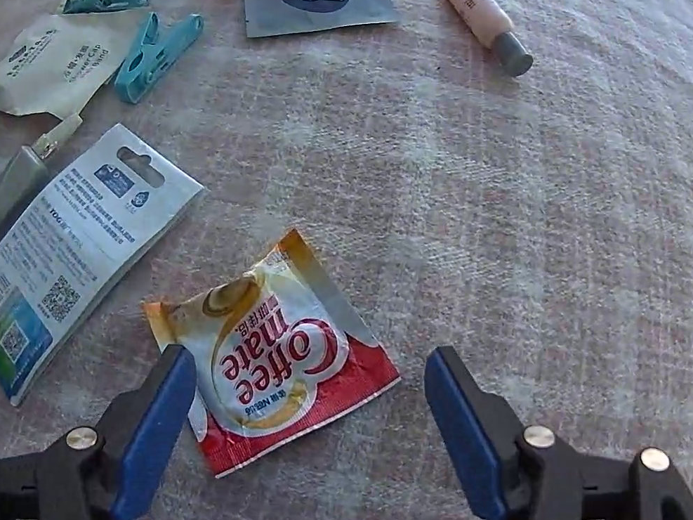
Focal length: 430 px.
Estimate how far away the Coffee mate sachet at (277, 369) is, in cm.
13.0
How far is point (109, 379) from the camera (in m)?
0.128
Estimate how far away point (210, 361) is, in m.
0.126
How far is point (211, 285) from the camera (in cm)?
14.0
